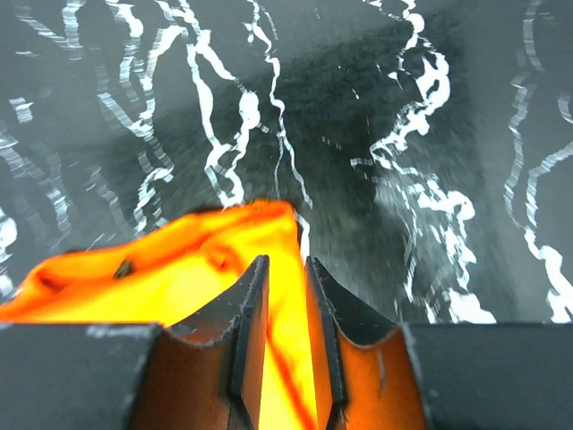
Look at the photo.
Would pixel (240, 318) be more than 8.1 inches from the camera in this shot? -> No
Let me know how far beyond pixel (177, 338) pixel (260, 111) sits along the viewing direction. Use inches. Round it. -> About 7 inches.
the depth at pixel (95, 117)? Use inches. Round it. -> Around 9 inches.
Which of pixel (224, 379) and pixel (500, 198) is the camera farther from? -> Pixel (500, 198) is the farther one.
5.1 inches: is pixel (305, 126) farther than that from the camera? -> Yes
